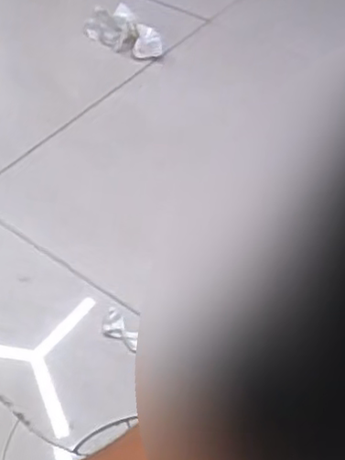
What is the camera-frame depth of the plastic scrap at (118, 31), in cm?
117.0
